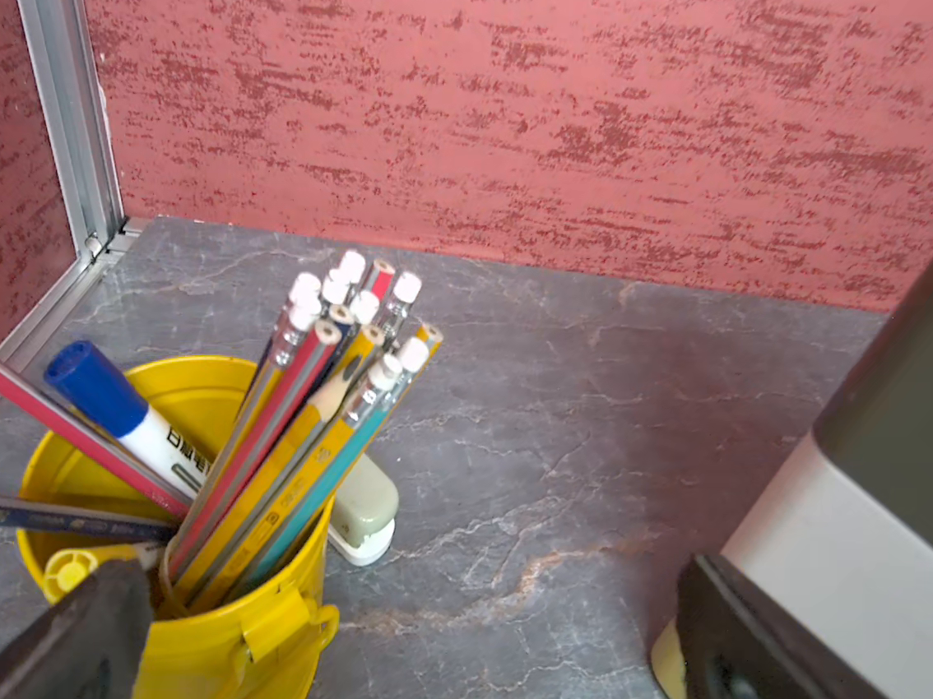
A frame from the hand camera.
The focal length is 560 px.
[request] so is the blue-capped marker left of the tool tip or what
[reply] yes
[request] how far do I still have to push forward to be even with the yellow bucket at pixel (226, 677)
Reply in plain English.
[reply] Approximately 31 millimetres.
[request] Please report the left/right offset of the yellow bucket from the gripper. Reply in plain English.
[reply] It's 53 millimetres left.
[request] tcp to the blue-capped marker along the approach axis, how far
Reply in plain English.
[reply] 80 millimetres along the approach axis.
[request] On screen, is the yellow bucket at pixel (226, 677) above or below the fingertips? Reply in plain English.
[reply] In the photo, the yellow bucket at pixel (226, 677) is below the fingertips.
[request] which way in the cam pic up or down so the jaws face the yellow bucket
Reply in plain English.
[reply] Down from the camera's view.
